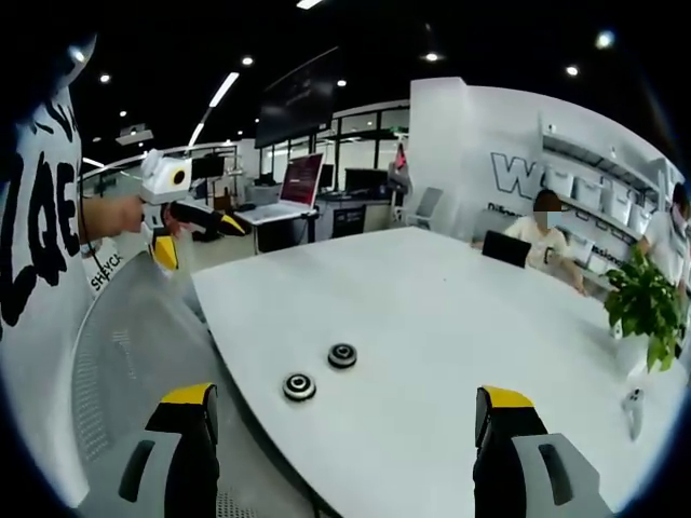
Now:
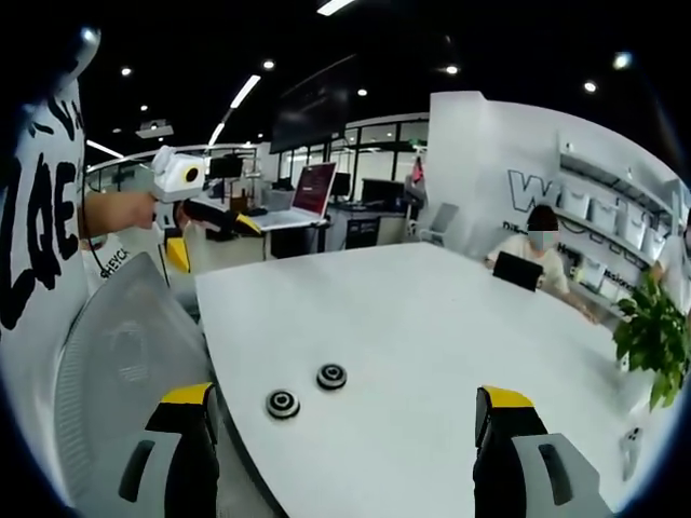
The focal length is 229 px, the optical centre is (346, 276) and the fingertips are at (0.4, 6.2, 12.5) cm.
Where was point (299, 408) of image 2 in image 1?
[315, 389]
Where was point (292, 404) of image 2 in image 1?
[308, 385]
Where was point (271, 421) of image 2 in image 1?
[288, 403]
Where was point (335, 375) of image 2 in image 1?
[345, 353]
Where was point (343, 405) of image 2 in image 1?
[356, 383]
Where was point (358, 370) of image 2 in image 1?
[366, 349]
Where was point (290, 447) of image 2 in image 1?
[310, 427]
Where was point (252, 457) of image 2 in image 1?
[273, 440]
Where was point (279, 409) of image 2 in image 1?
[295, 391]
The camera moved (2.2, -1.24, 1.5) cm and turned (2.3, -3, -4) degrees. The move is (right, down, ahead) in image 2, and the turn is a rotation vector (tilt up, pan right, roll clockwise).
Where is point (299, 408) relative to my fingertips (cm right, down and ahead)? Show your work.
Same point in image 1: (315, 389)
Lens distortion: too large to triangulate
Depth ≈ 25.0 cm
Right of the camera ≈ -6.0 cm
Down from the camera ≈ 16.7 cm
From the fingertips = (right, down, depth) - fingertips = (-6.0, 16.7, 25.0) - (0.4, 6.2, 12.5) = (-6.4, 10.5, 12.5) cm
Would the fingertips close on that exact spot? no
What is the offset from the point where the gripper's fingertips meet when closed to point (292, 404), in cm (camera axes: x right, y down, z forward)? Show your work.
Same point in image 1: (308, 385)
Lens distortion: too large to triangulate
Depth ≈ 24.3 cm
Right of the camera ≈ -6.7 cm
Down from the camera ≈ 15.7 cm
From the fingertips = (right, down, depth) - fingertips = (-6.7, 15.7, 24.3) - (0.4, 6.2, 12.5) = (-7.1, 9.5, 11.8) cm
Would the fingertips close on that exact spot? no
